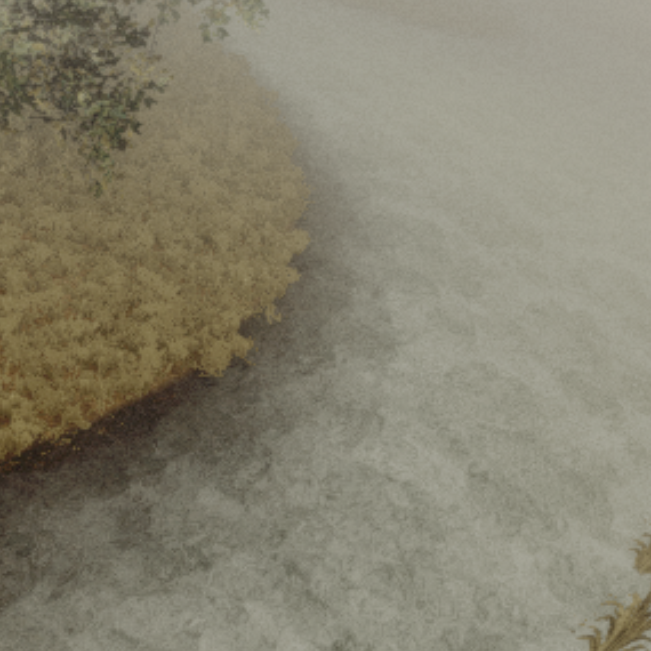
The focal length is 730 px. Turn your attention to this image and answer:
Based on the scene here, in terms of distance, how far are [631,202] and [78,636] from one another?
29.3 meters

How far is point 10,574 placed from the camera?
30.3 feet

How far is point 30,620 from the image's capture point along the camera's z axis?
8927mm

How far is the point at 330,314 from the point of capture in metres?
16.7

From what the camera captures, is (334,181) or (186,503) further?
(334,181)

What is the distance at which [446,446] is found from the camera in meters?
14.6

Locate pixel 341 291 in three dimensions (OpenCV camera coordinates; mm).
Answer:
(310, -870, 17603)

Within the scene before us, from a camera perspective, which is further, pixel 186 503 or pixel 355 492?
pixel 355 492

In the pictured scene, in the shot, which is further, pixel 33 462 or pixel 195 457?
pixel 195 457

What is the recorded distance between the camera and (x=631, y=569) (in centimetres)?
1391

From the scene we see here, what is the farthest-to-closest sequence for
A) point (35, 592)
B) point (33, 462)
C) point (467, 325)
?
point (467, 325), point (33, 462), point (35, 592)

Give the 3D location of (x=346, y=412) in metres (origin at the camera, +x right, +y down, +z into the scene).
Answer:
(0.32, 1.61, 14.24)

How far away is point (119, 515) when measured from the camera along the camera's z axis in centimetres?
1053

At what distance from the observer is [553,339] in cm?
1970

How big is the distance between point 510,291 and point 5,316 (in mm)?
13763

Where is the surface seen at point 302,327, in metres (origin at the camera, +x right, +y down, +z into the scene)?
(-0.55, 0.00, 15.82)

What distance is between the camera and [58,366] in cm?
1173

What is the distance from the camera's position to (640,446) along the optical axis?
17.2 m

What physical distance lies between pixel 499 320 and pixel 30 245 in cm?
1168

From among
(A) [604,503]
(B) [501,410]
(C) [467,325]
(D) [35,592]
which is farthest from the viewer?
(C) [467,325]

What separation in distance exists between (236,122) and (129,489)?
49.7 ft

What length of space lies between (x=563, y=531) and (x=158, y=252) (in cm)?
971
